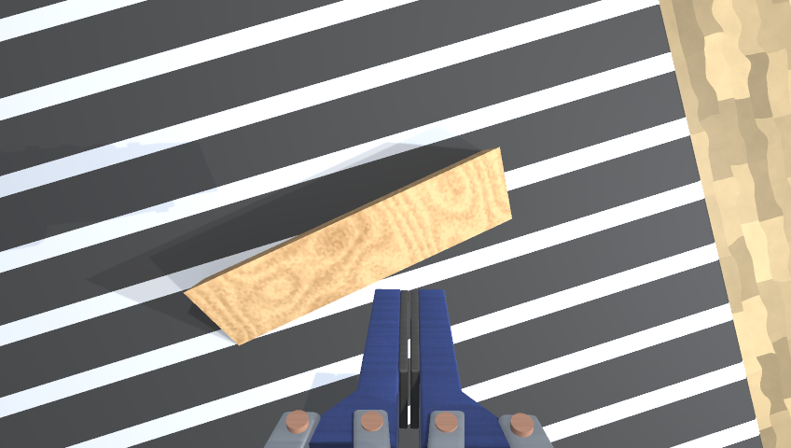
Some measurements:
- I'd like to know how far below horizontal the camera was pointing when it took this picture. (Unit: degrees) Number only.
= 83
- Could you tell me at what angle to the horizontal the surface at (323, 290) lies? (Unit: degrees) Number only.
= 40
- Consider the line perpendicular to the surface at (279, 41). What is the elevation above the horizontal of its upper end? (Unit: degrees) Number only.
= 90
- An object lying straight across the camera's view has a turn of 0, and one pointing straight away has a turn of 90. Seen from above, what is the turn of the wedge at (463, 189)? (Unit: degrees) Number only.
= 25
